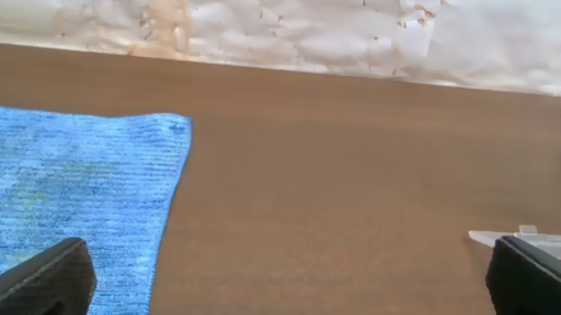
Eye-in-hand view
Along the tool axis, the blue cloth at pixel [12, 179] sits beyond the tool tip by 19.9 cm.
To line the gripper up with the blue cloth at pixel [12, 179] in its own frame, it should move 24.2 cm left and 13.3 cm down.
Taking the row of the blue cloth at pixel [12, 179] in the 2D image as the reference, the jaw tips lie below it.
